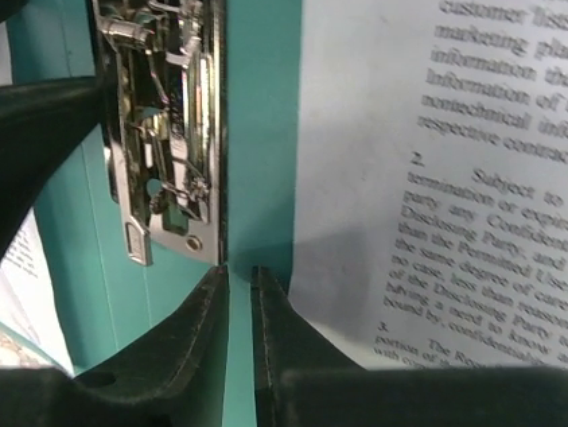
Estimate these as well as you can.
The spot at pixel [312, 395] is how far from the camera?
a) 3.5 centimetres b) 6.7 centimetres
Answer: a
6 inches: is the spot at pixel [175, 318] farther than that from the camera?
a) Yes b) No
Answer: b
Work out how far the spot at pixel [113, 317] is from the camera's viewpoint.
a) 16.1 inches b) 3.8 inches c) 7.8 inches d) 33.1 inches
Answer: c
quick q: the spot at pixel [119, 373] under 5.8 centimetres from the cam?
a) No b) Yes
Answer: a
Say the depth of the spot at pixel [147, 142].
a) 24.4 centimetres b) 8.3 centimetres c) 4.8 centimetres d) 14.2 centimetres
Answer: d
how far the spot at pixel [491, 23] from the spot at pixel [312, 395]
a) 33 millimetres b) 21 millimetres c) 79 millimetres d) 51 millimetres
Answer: c
